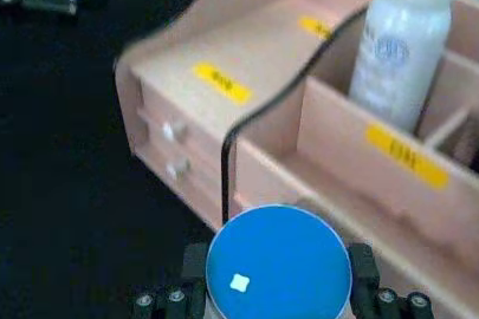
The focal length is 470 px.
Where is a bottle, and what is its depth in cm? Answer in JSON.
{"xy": [407, 25], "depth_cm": 23.3}
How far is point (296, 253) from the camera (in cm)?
15.4
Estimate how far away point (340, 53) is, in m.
0.30
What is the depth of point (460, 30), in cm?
31.5
